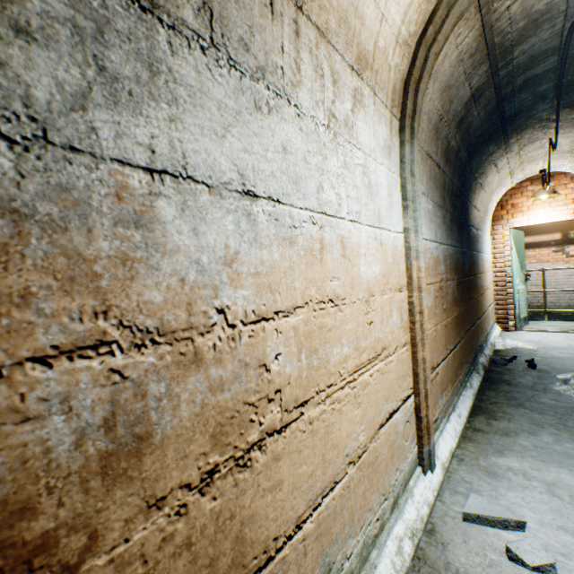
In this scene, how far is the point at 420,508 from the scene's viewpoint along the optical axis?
1.57 metres

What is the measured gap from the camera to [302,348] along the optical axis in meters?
0.93

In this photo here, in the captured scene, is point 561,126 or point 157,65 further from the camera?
point 561,126

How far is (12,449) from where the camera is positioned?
1.33ft

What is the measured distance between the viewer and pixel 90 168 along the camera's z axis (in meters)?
0.49

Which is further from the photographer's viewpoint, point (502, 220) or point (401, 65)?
point (502, 220)

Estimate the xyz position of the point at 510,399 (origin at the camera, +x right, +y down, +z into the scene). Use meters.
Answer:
(2.28, 1.15, 2.92)

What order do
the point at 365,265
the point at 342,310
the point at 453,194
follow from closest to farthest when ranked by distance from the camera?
the point at 342,310 → the point at 365,265 → the point at 453,194

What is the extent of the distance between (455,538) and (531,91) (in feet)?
12.5

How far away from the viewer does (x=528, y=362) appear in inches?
150

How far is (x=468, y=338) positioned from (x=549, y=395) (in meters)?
0.87

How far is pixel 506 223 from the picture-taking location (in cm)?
586

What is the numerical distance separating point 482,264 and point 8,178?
18.6 ft

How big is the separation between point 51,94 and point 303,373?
0.87 meters

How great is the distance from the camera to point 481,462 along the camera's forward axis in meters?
2.01

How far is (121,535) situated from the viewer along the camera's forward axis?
0.51 meters

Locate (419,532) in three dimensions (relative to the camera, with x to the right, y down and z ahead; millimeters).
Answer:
(674, 1249, 1462)

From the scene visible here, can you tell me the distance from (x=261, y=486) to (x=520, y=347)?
5599mm

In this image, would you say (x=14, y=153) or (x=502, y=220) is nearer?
(x=14, y=153)

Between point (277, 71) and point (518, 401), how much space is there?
11.7 ft

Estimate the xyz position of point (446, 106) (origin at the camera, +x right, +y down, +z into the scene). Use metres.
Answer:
(1.26, -1.43, 2.27)

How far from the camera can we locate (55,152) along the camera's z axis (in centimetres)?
46

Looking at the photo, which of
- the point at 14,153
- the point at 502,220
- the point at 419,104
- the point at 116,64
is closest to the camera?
the point at 14,153
